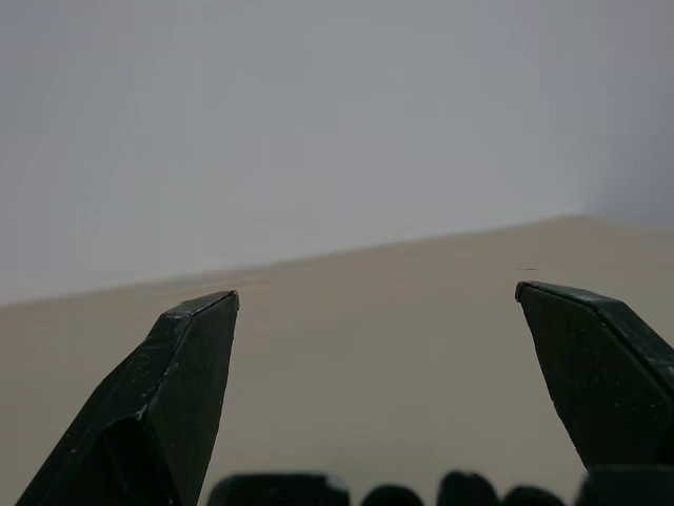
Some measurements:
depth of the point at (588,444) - 7.7cm
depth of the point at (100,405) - 6.0cm
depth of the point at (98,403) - 6.1cm
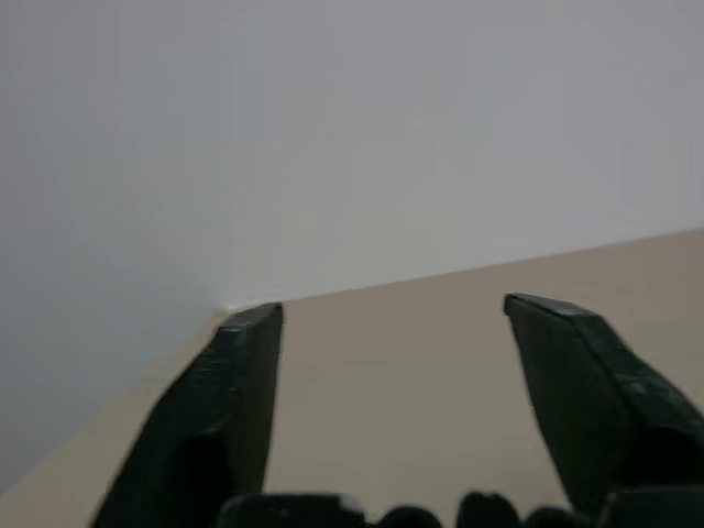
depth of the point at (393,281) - 63.8cm
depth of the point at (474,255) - 58.6cm
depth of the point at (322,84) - 54.8cm
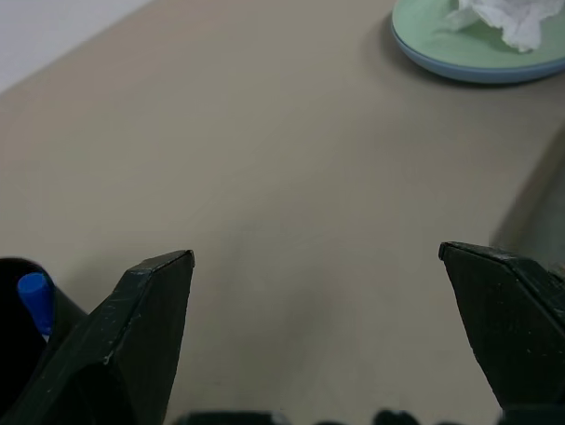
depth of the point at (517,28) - 33.6cm
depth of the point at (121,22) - 55.1cm
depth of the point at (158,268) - 7.9cm
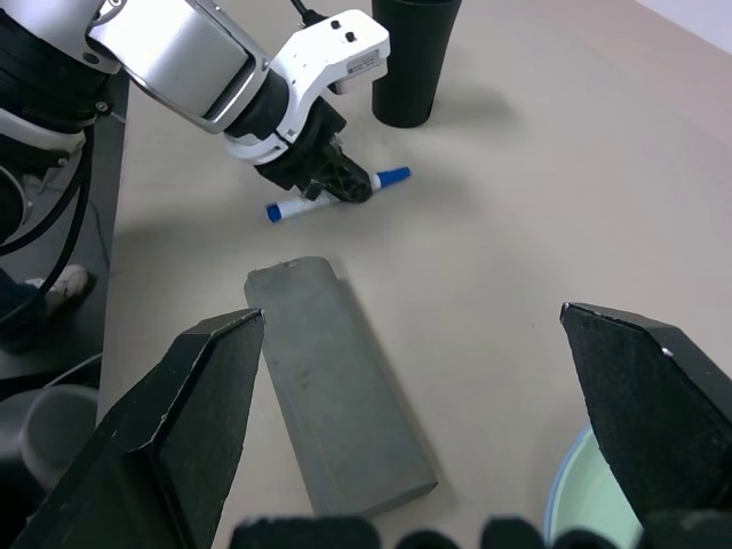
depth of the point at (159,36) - 21.4cm
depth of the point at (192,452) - 6.6cm
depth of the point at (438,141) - 43.5cm
